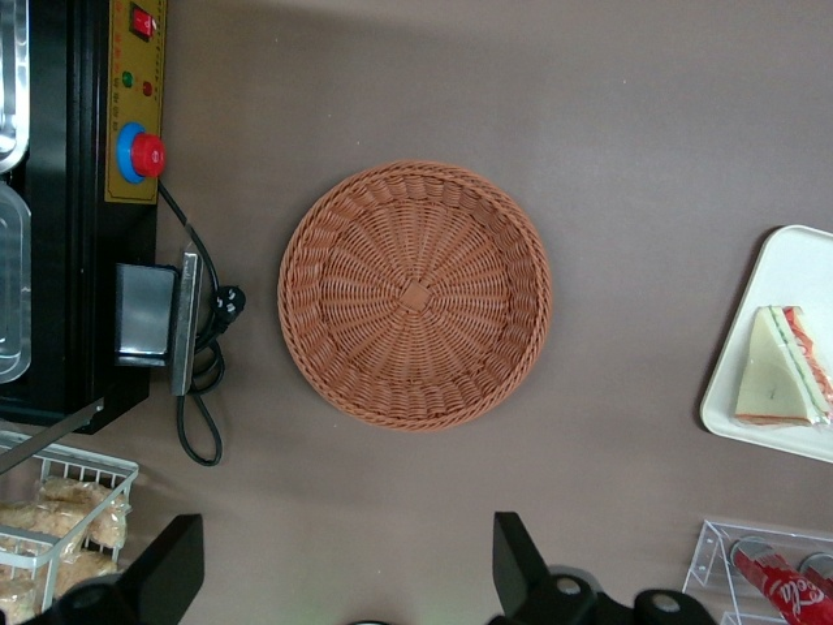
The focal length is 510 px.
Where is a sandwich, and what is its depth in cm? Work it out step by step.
Position in the image: (785, 384)
Endpoints: (783, 423), (786, 306)
Size in the image = √((786 - 783)² + (423 - 306)²) = 117 px
Real size ≈ 13.9 cm
Distance = focal length · real size / size in the image = 510 · 13.9 / 117 = 60.6 cm
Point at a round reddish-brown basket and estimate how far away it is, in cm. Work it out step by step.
Position in the image: (414, 292)
Endpoints: (279, 296), (551, 296)
Size in the image = 551 - 279 = 272 px
Real size ≈ 28.9 cm
Distance = focal length · real size / size in the image = 510 · 28.9 / 272 = 54.2 cm
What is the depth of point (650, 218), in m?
0.575
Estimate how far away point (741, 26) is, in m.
0.537
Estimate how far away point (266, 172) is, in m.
0.559
